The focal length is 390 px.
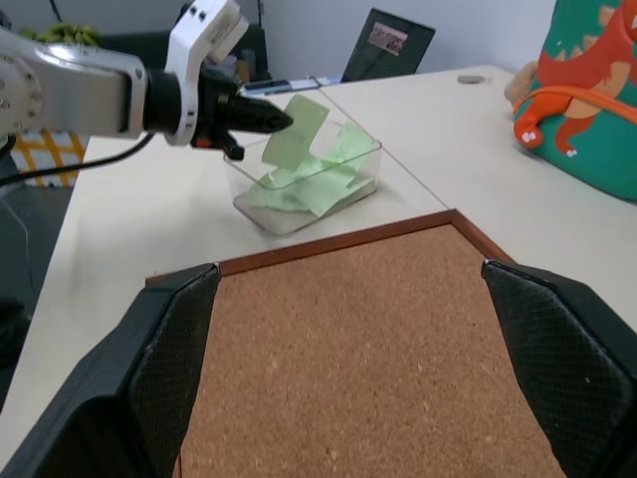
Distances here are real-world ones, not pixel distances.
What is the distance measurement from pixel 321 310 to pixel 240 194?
0.192 m

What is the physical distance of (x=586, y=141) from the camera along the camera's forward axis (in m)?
0.432

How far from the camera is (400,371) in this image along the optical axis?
248mm

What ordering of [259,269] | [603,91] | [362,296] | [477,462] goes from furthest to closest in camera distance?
[603,91], [259,269], [362,296], [477,462]

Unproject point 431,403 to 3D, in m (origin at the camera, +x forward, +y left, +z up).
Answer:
(0.231, -0.072, -0.099)

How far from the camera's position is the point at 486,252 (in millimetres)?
336

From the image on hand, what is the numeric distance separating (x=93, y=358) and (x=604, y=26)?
551 mm

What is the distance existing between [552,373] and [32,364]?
32.6 centimetres

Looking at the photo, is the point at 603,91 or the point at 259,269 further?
the point at 603,91

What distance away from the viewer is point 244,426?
222 mm

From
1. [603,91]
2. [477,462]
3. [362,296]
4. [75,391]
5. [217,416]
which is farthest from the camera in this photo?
[603,91]

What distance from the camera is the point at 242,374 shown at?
9.84 inches

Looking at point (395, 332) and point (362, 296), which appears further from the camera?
point (362, 296)

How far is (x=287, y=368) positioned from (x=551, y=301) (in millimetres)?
202

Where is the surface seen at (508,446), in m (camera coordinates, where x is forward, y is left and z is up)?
(0.210, -0.107, -0.114)

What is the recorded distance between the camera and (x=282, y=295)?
30.5 cm

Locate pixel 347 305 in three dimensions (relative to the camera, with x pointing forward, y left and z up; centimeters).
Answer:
(29.5, -2.7, -5.1)

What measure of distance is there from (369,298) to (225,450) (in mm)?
145

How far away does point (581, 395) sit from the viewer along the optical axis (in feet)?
0.213

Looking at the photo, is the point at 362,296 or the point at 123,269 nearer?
the point at 362,296

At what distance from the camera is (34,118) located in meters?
0.260

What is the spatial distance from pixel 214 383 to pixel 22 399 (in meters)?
0.131

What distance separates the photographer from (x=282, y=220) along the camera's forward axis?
1.302 feet
